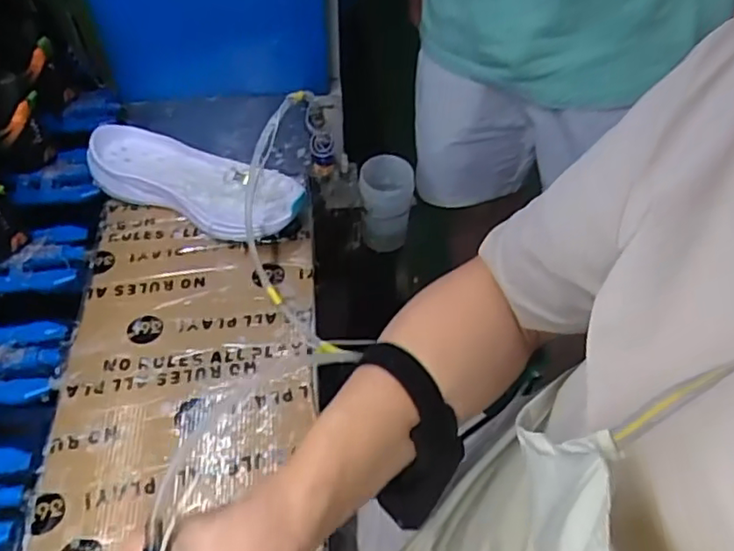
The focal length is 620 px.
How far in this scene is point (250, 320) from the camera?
623 millimetres

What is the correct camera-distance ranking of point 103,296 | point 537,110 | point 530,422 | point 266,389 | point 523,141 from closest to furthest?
point 530,422 → point 266,389 → point 103,296 → point 537,110 → point 523,141

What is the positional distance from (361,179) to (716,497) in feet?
2.13

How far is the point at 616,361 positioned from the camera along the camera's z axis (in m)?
0.28

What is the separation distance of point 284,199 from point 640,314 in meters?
0.47

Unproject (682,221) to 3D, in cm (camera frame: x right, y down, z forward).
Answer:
(13.1, -2.2, 25.9)

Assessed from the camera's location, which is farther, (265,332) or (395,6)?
(395,6)

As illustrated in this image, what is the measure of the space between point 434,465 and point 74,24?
787mm

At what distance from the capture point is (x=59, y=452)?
0.53m

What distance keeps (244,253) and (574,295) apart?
0.41 meters

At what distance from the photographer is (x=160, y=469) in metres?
0.52

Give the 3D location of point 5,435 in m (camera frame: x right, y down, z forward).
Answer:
(-0.454, 0.201, 0.775)

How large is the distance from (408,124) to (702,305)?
2.456 feet

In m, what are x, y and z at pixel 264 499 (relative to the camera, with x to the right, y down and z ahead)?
(-0.053, 0.116, 0.319)

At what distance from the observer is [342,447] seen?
34.7 centimetres

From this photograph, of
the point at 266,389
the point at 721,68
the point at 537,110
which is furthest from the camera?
the point at 537,110

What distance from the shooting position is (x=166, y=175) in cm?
71.3

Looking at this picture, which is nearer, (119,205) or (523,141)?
(119,205)

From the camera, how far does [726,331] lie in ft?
0.83

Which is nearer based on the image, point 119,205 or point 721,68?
point 721,68

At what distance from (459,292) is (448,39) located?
1.619 feet

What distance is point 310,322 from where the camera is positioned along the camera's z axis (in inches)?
24.67

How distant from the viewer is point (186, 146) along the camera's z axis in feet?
2.45
